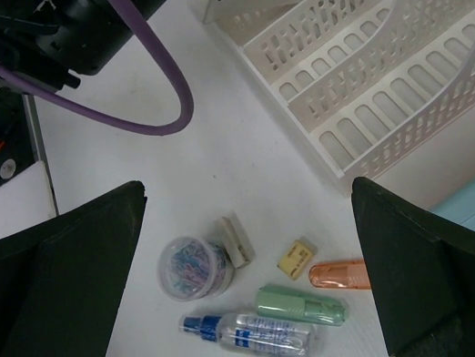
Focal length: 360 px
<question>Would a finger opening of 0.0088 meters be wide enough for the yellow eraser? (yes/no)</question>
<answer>no</answer>
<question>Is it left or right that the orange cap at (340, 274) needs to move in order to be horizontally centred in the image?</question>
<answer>left</answer>
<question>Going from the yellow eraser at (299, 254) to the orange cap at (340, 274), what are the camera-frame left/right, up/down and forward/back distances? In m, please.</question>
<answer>0.036 meters to the right; 0.013 meters down; 0.018 meters back</answer>
